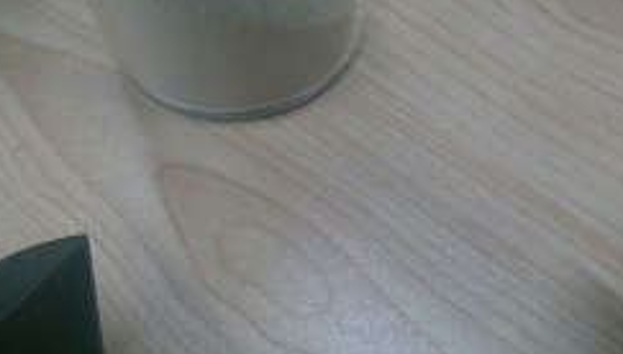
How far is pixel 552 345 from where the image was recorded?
3.60 inches

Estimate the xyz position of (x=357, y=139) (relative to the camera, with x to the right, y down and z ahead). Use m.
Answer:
(0.009, -0.007, 0.112)

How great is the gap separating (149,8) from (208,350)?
59 mm

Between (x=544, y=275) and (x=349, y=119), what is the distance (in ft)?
0.157

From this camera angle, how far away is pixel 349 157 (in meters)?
0.111

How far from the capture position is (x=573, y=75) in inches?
4.64

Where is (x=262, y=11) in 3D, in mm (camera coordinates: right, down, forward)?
(-8, -28, 99)

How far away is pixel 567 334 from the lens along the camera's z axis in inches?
3.63

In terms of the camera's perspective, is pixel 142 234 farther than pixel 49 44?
No

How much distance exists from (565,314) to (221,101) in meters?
0.076

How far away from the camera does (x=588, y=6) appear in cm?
12.8

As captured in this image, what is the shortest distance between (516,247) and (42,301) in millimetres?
78

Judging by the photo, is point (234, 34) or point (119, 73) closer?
point (234, 34)

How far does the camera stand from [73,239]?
8.3cm

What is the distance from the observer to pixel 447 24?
12.6 cm

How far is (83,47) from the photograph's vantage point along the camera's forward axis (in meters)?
0.128

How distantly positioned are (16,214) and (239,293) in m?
0.047

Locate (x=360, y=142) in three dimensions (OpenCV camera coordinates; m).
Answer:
(0.010, -0.007, 0.112)

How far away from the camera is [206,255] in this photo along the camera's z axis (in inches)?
4.02

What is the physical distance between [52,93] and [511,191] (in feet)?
0.318
